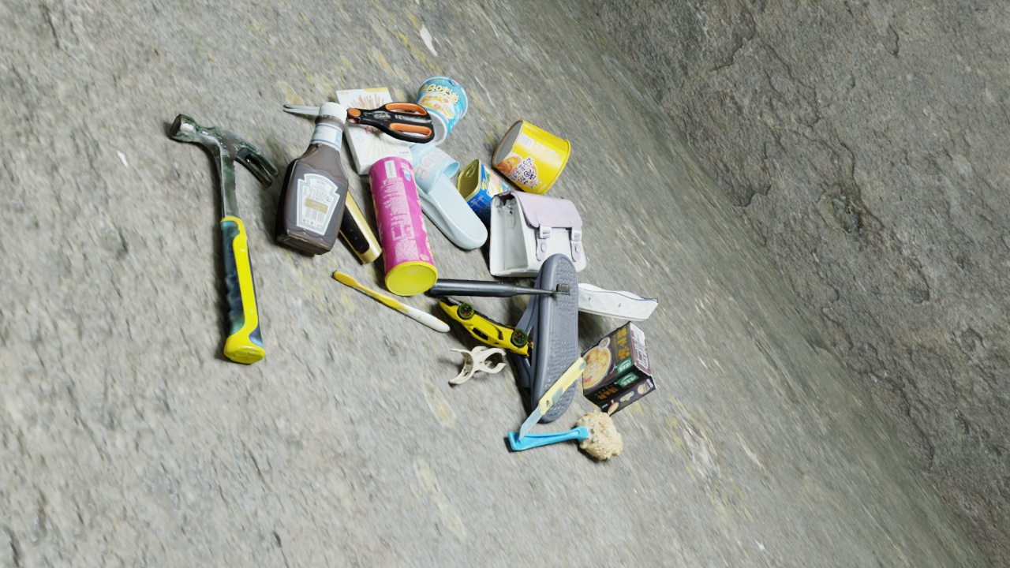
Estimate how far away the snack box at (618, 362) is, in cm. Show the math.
Edge pixels: (582, 391), (647, 353)
Actual size across the line of sight ~ 12.8 cm
Apparent size = sqrt((647 - 582)**2 + (391 - 353)**2) = 75 px
Focal length ~ 720 px
Depth = focal length * actual size / apparent size = 720 * 12.8 / 75 = 122.9 cm
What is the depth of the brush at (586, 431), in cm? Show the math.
Edge pixels: (512, 450), (614, 423)
Actual size across the line of sight ~ 15.7 cm
Apparent size = sqrt((614 - 512)**2 + (450 - 423)**2) = 106 px
Depth = focal length * actual size / apparent size = 720 * 15.7 / 106 = 106.6 cm
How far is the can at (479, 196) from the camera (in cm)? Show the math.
Edge pixels: (475, 159), (487, 225)
Actual size across the line of sight ~ 12.1 cm
Apparent size = sqrt((487 - 475)**2 + (225 - 159)**2) = 67 px
Depth = focal length * actual size / apparent size = 720 * 12.1 / 67 = 130.0 cm
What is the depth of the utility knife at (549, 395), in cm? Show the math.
Edge pixels: (585, 360), (519, 433)
Actual size across the line of sight ~ 14.3 cm
Apparent size = sqrt((585 - 519)**2 + (433 - 360)**2) = 98 px
Depth = focal length * actual size / apparent size = 720 * 14.3 / 98 = 105.1 cm
